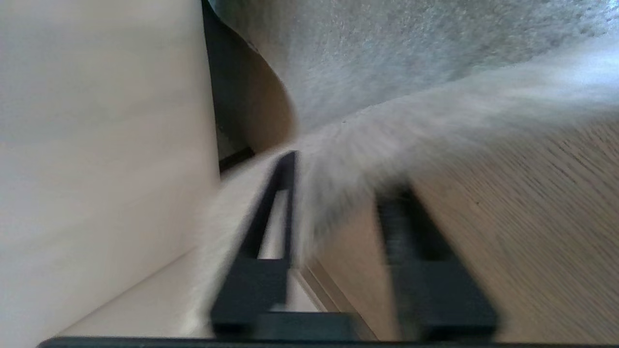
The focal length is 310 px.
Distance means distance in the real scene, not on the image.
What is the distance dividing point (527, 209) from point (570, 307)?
98 mm

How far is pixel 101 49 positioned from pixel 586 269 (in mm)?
442

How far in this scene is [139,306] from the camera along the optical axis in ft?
2.05

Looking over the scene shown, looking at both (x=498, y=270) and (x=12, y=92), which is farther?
(x=498, y=270)

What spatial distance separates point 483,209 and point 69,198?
454mm

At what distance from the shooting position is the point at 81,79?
25.6 cm

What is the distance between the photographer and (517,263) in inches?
12.42

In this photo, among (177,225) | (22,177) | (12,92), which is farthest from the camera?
(177,225)

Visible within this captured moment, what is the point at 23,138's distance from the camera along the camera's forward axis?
26.3cm

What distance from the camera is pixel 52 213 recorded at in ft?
1.14

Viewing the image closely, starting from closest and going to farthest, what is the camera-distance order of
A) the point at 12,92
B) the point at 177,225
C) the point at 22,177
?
the point at 12,92 < the point at 22,177 < the point at 177,225

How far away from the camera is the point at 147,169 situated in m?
0.40

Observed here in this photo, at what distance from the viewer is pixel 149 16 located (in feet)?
0.83

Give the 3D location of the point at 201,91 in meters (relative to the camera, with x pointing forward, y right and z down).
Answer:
(0.354, -0.126, -0.096)

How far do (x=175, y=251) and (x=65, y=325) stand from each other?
0.738ft

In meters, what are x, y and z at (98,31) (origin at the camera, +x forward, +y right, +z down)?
(0.237, -0.165, -0.111)

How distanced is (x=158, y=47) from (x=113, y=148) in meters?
0.13

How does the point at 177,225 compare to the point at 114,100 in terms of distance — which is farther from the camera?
the point at 177,225

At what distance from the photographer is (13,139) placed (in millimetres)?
257

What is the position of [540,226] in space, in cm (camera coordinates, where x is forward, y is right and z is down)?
(28.1, 20.9, 4.7)

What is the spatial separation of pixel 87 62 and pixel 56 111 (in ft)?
0.18

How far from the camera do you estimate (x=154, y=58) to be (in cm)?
28.5

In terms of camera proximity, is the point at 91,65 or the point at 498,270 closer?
the point at 91,65
